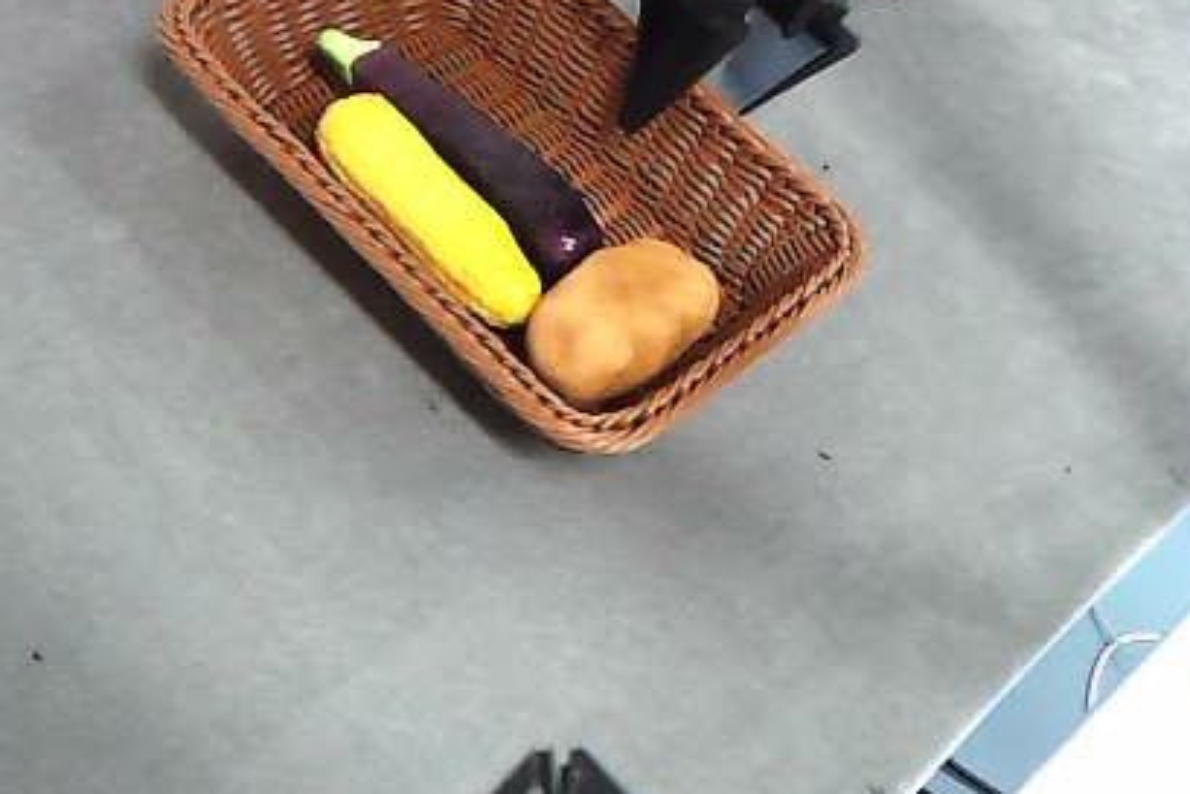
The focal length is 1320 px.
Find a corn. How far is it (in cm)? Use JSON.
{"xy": [370, 141], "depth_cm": 56.8}
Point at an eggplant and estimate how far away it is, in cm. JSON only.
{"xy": [551, 219], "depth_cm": 56.9}
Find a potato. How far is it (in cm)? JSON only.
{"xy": [635, 301], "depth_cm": 55.4}
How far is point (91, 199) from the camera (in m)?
0.59
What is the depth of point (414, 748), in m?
0.50
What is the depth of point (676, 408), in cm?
52.4
